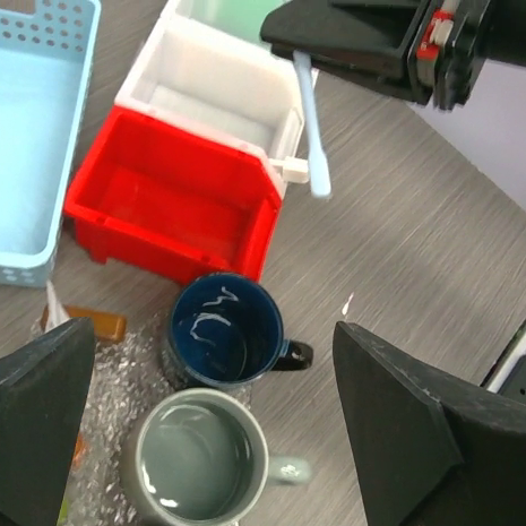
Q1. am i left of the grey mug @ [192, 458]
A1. No

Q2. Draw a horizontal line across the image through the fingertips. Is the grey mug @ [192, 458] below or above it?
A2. Below

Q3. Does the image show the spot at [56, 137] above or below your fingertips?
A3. Above

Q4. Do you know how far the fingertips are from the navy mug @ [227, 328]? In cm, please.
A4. 28.8 cm

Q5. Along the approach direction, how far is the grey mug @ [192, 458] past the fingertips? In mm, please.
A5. 60 mm

